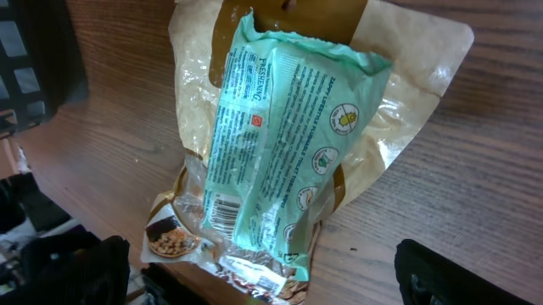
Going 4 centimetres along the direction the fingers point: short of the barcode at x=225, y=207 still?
Yes

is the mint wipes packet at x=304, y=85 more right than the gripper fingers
Yes

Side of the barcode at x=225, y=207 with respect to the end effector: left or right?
left

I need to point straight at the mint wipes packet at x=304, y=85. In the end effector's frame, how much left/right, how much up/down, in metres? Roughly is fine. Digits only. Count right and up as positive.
(0.01, 0.05)

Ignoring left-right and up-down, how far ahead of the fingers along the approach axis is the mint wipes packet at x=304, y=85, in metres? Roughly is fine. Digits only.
0.04

